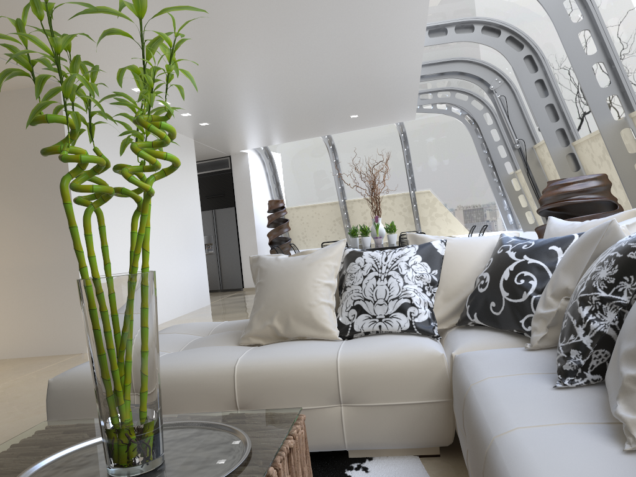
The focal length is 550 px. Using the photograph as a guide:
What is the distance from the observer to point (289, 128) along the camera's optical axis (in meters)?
9.49

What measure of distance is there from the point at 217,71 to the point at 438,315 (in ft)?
14.2

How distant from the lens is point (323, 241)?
1256 centimetres

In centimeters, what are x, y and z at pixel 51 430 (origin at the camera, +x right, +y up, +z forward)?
(-91, -65, 188)

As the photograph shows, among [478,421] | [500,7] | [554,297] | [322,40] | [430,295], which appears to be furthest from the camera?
[500,7]

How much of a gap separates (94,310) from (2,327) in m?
5.52

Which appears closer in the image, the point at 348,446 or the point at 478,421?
the point at 478,421

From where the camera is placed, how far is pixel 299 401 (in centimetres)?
236

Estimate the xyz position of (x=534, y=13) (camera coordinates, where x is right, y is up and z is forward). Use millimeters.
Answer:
(2163, 2250, 5505)

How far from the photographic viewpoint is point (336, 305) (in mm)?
2997

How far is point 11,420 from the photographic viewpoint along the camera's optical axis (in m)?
3.59

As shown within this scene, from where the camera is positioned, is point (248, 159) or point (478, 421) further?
point (248, 159)

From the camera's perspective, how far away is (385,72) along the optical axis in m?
6.74

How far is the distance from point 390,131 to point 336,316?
8902 millimetres

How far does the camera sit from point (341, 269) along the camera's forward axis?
117 inches

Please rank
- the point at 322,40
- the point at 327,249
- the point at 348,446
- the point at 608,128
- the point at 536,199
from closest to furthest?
the point at 348,446, the point at 327,249, the point at 608,128, the point at 322,40, the point at 536,199

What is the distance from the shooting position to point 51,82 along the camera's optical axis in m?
5.83

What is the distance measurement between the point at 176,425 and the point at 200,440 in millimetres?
184

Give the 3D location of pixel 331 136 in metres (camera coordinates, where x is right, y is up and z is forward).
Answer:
(0.28, 2.14, 11.58)

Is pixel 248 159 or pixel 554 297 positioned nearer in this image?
pixel 554 297

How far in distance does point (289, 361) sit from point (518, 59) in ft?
16.7

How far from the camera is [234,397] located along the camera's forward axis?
2407 mm

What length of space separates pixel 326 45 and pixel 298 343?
12.5ft
